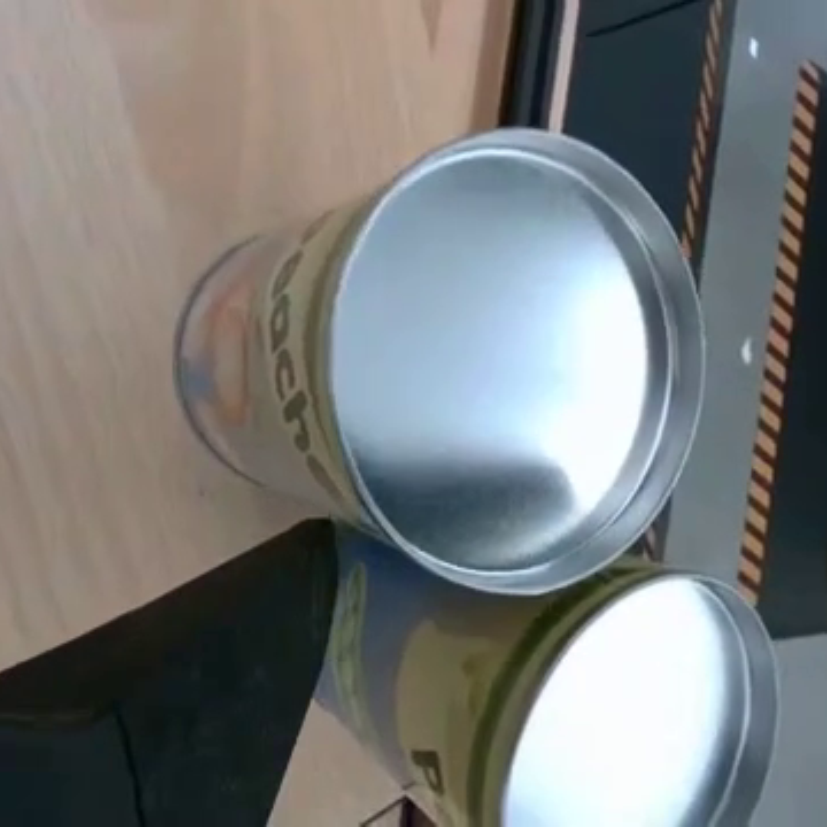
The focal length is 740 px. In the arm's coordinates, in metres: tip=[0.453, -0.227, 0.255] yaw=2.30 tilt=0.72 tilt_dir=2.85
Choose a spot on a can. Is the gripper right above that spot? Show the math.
Can: at (568, 708)
Spot straight below the gripper: (534, 533)
Error right in the image ~ 0.007 m
Error up in the image ~ -0.030 m
Image right, in the arm's axes = (cos(yaw), sin(yaw)) = (cos(2.30), sin(2.30)) = (-0.666, 0.746)
Image up, in the arm's axes = (-sin(yaw), cos(yaw)) = (-0.746, -0.666)
Move = error right * image right + error up * image up = 0.007 * (-0.666, 0.746) + (-0.030) * (-0.746, -0.666) = (0.018, 0.025) m
New position = tip + move = (0.453, -0.227) + (0.018, 0.025) = (0.471, -0.202) m
Length of the move = sqrt(0.018**2 + 0.025**2) = 0.031 m
Lined up (within 0.02 m)? 0.031 >= 0.02, so no
